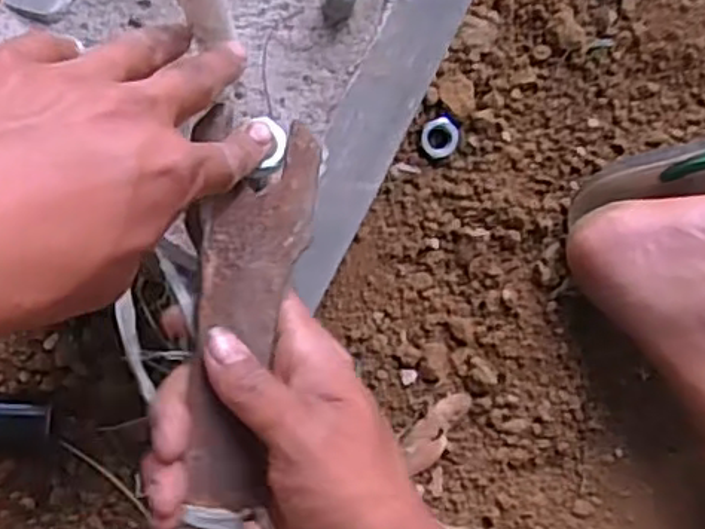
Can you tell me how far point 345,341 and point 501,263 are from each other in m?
0.12

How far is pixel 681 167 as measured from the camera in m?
0.53

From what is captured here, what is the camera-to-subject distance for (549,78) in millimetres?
571

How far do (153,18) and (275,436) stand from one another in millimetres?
229

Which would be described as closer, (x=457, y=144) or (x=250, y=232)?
(x=250, y=232)

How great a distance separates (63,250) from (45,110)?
0.05m

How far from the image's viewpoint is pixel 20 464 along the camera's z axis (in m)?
0.49

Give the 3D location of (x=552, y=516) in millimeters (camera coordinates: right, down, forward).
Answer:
(127, 160, 529)

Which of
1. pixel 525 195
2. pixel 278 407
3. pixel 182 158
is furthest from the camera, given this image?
pixel 525 195

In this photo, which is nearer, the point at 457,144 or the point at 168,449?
the point at 168,449

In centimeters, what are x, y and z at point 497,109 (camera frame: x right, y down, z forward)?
(9.5, -10.3, 55.5)

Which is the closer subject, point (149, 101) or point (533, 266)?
point (149, 101)

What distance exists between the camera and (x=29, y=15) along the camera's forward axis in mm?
408

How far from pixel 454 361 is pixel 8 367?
0.909ft

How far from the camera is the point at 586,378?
549 mm

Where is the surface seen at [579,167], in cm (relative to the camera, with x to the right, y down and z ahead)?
(15.1, -6.5, 56.2)

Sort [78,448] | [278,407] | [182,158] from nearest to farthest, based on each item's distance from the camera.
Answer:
[182,158] < [278,407] < [78,448]

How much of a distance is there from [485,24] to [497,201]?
0.391 feet

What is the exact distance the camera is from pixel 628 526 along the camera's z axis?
533 millimetres

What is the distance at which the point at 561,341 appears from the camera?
0.54 metres

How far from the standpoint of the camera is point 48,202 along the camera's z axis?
23.8cm

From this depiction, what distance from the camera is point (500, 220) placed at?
0.55 metres

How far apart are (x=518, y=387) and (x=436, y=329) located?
0.06 m
